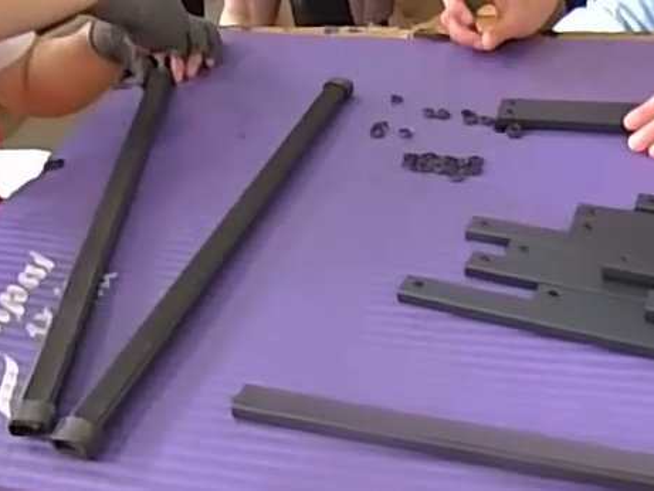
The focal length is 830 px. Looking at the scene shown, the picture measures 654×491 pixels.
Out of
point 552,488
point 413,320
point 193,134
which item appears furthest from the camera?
point 193,134

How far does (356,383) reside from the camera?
48.0 centimetres

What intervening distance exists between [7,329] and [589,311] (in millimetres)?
369

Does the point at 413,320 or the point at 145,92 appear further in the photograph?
the point at 145,92

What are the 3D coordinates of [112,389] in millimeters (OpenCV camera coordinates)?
(-122, 82, 478)

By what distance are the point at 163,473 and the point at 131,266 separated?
19.0cm

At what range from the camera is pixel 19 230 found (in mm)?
648

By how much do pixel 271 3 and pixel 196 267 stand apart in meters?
1.22

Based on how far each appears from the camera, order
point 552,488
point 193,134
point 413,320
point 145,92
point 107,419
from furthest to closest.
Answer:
point 145,92 > point 193,134 > point 413,320 > point 107,419 > point 552,488

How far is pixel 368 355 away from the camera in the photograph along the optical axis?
50.0 centimetres

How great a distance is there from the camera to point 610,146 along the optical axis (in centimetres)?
67.1

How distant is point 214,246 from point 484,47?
1.223ft

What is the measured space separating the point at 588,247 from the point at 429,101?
0.27 meters

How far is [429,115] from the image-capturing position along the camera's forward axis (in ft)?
2.46

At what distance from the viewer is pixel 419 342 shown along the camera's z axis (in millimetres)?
506

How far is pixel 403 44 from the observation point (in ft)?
2.86

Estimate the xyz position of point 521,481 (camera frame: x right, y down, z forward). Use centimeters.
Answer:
(9.8, 11.9, 41.3)

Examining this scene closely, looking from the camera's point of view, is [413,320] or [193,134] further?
[193,134]

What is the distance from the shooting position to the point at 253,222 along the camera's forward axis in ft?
2.01

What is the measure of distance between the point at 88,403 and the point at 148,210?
20.4cm

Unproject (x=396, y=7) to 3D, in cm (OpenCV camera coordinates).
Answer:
(13.6, -46.3, 161.3)

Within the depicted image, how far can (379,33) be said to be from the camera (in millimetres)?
912

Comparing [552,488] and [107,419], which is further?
[107,419]
